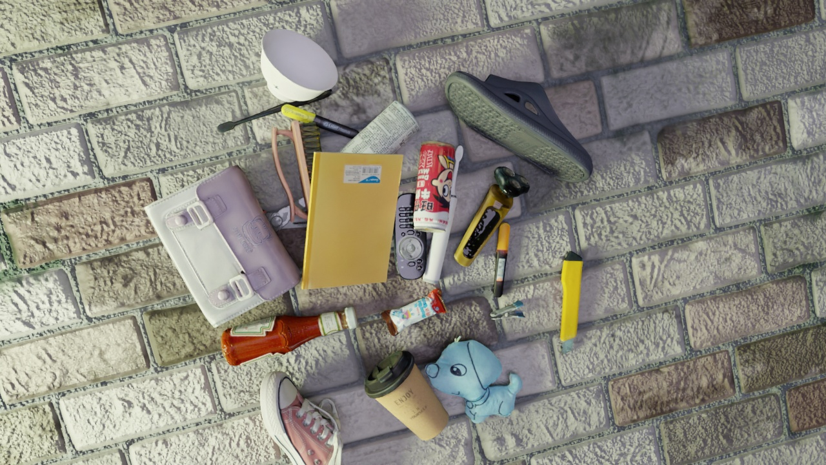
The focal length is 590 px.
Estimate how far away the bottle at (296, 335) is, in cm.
91.6
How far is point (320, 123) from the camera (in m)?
0.892
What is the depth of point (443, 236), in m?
0.922
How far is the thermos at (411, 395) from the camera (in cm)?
93.3
